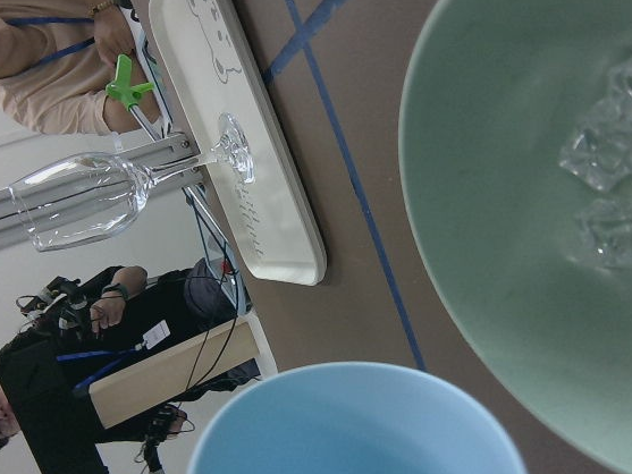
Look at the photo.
The depth at the spot at pixel column 499, row 327 is 7.1 inches.
The depth at the spot at pixel column 170, row 65 is 23.0 inches.
The depth at the spot at pixel column 398, row 96 is 10.3 inches.
The depth at the spot at pixel column 463, row 331 is 7.2 inches.
The depth at the spot at pixel column 466, row 2 is 5.2 inches.
